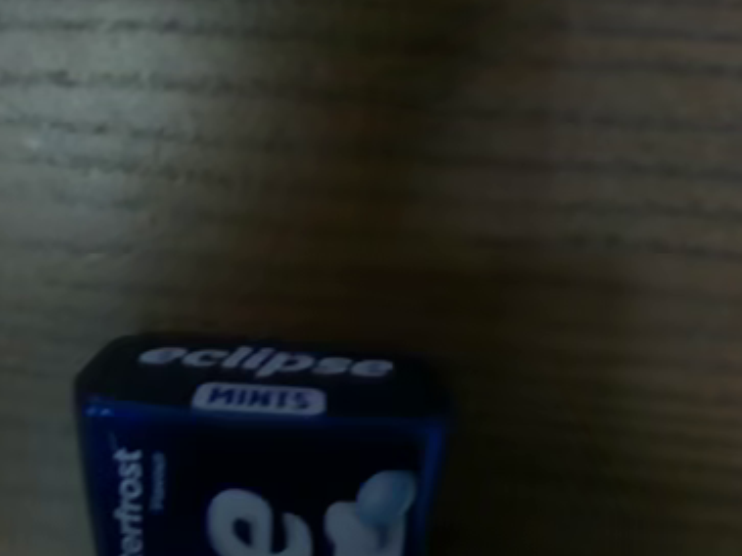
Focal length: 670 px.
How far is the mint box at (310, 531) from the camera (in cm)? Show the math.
Actual size ≈ 3.4 cm
Endpoints: (95, 531), (426, 531)
Size in pixels = 426 - 95 = 331 px
Distance from the camera = focal length * actual size / size in pixels = 670 * 3.4 / 331 = 6.9 cm
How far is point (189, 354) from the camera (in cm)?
7.5
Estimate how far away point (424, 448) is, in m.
0.065
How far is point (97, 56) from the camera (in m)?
0.074
